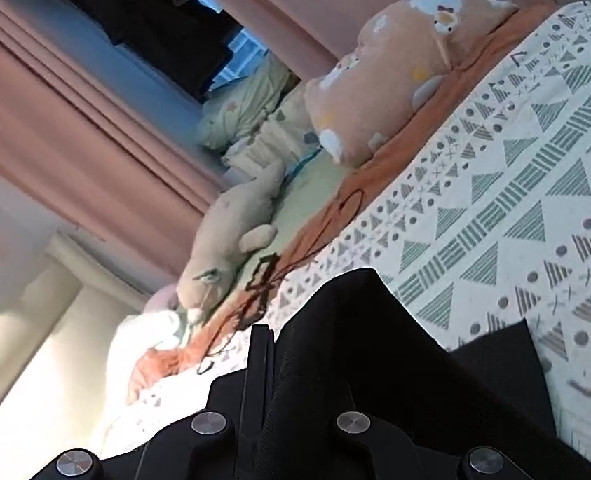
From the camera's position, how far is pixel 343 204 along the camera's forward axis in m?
1.044

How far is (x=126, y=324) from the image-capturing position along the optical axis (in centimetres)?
165.3

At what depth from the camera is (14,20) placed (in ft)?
4.448

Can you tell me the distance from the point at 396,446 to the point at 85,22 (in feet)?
8.566

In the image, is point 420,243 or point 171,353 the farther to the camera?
point 171,353

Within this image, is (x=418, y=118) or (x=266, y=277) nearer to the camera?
(x=418, y=118)

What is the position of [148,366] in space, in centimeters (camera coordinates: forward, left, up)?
(130.1, 47.2, -41.2)

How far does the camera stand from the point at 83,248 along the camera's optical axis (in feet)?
6.192

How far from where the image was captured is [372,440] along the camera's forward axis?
8.1cm

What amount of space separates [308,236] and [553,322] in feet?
2.554

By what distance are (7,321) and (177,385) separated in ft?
2.646

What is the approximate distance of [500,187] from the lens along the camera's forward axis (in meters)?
0.571

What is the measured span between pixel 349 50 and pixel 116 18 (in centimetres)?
108.8

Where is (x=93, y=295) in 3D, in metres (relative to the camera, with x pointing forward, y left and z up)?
(1.787, 0.906, -0.256)

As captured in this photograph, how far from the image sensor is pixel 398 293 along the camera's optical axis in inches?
24.81

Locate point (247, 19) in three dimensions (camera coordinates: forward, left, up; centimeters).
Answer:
(145.0, 17.1, 81.7)

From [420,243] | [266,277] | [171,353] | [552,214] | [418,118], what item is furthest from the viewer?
[171,353]

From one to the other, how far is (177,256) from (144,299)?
0.894 feet

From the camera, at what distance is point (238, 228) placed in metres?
1.444

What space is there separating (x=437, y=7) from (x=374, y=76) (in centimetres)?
25.2

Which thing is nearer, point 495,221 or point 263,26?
point 495,221

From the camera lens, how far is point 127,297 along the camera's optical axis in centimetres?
188.4

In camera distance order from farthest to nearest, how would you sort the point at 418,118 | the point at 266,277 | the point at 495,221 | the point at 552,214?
the point at 266,277 > the point at 418,118 > the point at 495,221 > the point at 552,214
